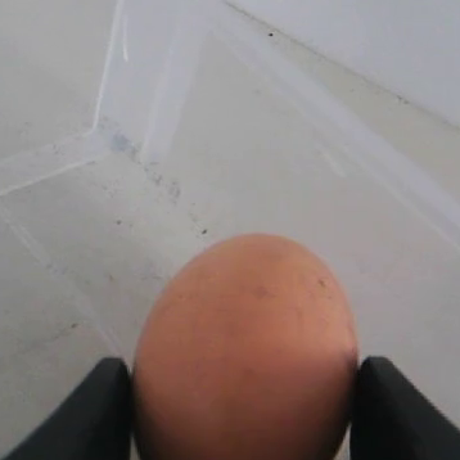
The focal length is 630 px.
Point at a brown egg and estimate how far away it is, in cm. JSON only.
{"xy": [247, 355], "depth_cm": 10.2}
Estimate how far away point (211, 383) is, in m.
0.101
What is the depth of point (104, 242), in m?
0.176
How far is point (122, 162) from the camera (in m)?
0.199
